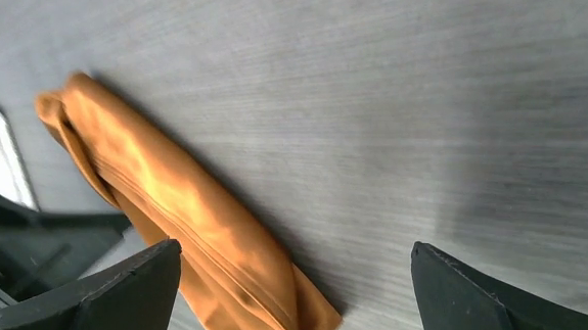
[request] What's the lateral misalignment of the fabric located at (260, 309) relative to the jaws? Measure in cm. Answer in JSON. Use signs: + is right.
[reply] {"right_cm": -1.8}
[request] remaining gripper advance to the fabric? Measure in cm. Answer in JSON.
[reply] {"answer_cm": 0.7}
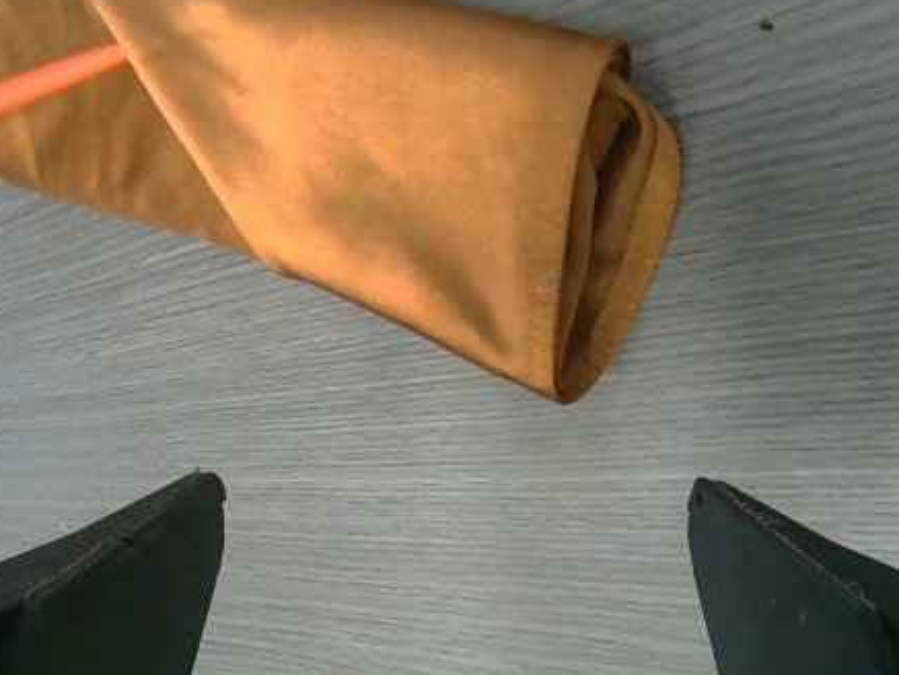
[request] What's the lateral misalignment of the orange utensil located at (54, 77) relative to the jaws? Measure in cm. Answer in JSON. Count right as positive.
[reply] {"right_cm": -13.1}
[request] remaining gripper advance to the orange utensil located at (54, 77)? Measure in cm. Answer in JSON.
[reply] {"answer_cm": 16.3}
